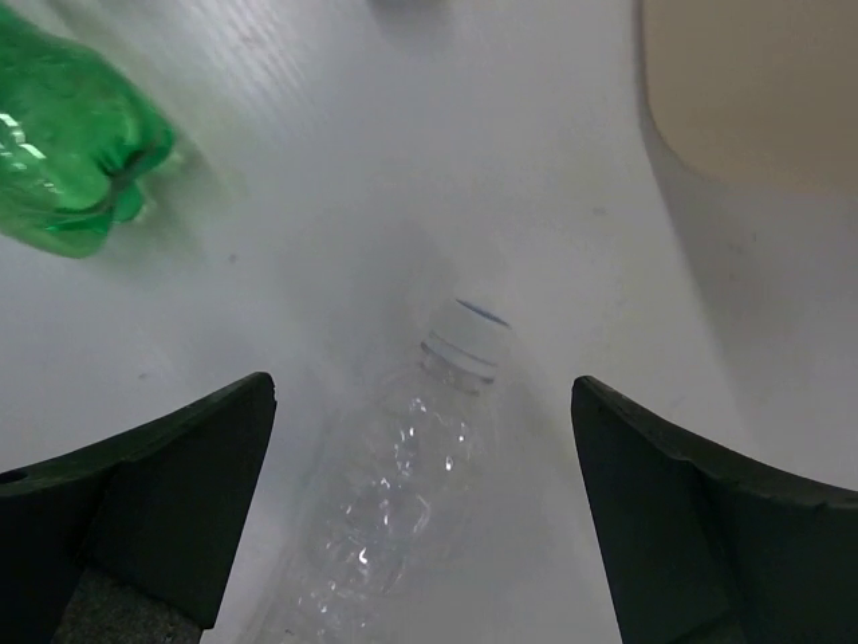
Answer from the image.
(1) Along the viewing direction, how far away is the green bottle at (82, 134)? Round it.
Solution: ~0.14 meters
(2) Sideways distance, fingertips to the green bottle at (82, 134)? Round it.
Solution: 0.09 meters left
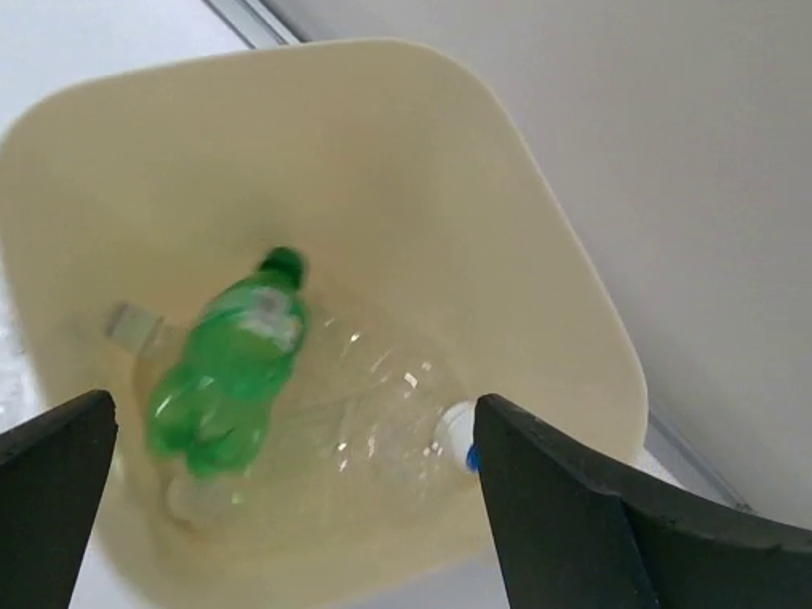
(3) Along the viewing direction, how far away is the green bottle at (226, 354)? Round it.
Solution: ~0.31 meters
(4) Sideways distance, fingertips to the green bottle at (226, 354)? Round it.
Solution: 0.04 meters left
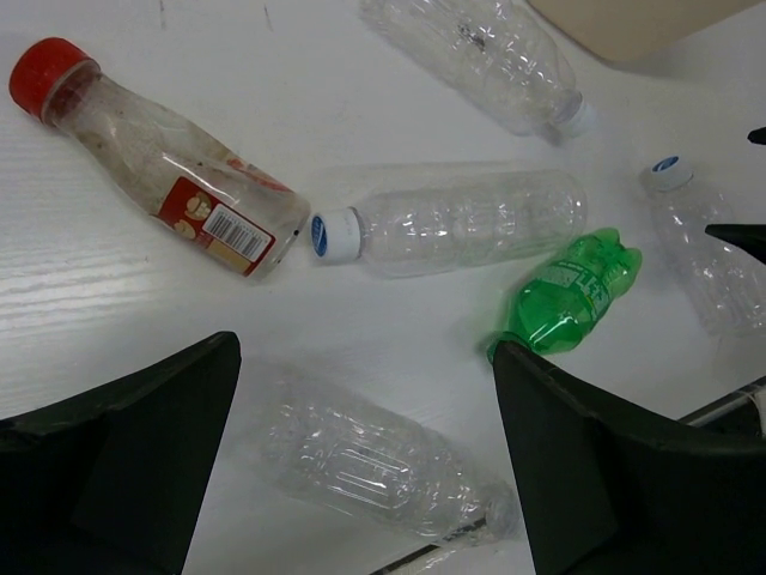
(5) Along the viewing direction, how far away is the green bottle at (572, 290)? Round it.
Solution: ~0.35 meters
(6) Sideways distance, fingertips to the green bottle at (572, 290)? Round it.
Solution: 0.15 meters right
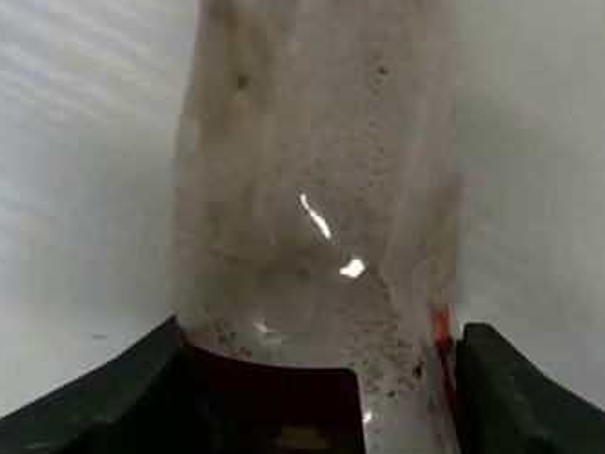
(7) Along the viewing direction, how far away is the red-capped bottle at (318, 182)? Round it.
Solution: ~0.10 meters
